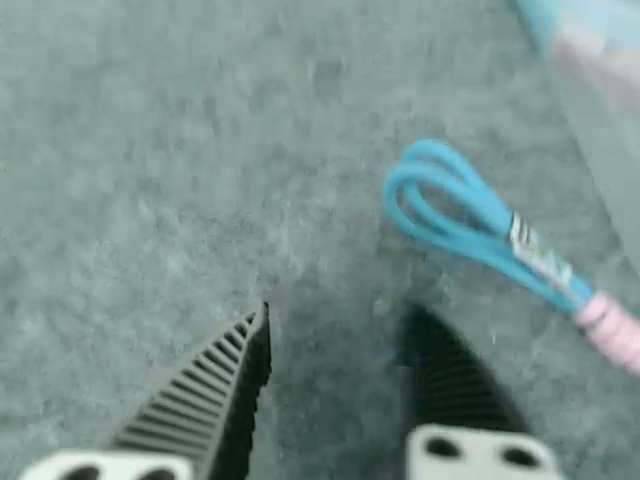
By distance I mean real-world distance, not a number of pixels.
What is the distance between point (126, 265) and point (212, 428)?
0.107 m

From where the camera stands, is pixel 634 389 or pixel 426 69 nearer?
pixel 634 389

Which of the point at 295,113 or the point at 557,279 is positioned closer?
the point at 557,279

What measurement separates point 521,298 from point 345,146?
0.293 feet

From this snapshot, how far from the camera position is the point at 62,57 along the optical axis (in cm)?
22.5

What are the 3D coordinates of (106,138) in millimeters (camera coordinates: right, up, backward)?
(-94, 46, -200)

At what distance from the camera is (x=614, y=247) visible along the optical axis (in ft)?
0.528

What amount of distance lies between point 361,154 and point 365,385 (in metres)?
0.091

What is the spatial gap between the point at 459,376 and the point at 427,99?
5.25 inches

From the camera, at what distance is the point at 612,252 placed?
0.526 feet

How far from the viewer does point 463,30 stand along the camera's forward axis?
209 millimetres

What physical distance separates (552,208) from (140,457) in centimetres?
15.8

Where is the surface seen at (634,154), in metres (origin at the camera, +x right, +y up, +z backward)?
(0.123, 0.035, -0.176)

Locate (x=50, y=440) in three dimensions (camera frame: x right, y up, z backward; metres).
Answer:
(-0.088, -0.064, -0.147)

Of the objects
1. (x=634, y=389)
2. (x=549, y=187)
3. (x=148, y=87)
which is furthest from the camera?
(x=148, y=87)

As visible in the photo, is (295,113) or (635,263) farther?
(295,113)

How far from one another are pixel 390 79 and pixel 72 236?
148 millimetres

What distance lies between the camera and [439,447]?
74 millimetres

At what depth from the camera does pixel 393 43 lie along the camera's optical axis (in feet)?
0.688

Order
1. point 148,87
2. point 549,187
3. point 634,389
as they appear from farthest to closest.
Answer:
point 148,87
point 549,187
point 634,389

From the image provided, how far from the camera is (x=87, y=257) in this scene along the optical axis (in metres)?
0.174

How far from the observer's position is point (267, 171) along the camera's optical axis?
0.186 m

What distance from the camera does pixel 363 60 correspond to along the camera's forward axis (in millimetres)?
207
